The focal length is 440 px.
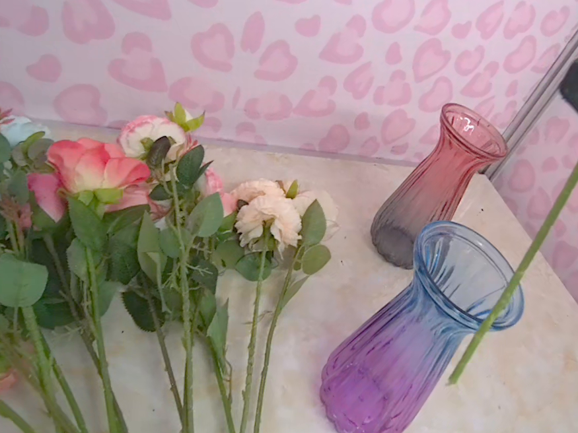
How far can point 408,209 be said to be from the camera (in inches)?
23.43

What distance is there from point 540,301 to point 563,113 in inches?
14.85

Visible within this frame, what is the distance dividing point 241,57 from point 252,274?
293 millimetres

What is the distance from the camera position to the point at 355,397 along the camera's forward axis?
41.6 cm

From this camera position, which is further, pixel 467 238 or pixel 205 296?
pixel 205 296

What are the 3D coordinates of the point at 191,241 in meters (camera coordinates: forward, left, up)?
(0.467, 0.090, -0.024)

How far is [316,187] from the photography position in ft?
2.31

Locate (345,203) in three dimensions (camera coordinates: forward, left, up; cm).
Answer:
(70.3, -9.5, 1.8)

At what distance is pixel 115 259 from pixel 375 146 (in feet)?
1.74

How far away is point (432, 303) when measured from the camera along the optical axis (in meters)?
0.32

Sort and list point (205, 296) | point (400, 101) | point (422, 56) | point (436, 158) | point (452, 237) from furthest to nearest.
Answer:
point (400, 101) > point (422, 56) > point (436, 158) > point (205, 296) > point (452, 237)

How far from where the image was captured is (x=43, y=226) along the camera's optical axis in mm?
460

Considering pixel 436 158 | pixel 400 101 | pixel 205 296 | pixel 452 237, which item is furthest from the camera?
pixel 400 101

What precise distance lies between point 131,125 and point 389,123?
44.9cm

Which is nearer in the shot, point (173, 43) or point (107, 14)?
point (107, 14)

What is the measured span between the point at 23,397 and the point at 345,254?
14.80 inches

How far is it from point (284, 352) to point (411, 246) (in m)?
0.24

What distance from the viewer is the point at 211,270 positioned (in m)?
0.47

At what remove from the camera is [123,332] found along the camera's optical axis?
46.2 centimetres

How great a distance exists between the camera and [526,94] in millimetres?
848

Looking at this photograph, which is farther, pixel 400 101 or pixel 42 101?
pixel 400 101

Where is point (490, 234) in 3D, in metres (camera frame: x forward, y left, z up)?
(0.782, -0.384, -0.033)

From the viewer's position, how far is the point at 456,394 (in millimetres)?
521
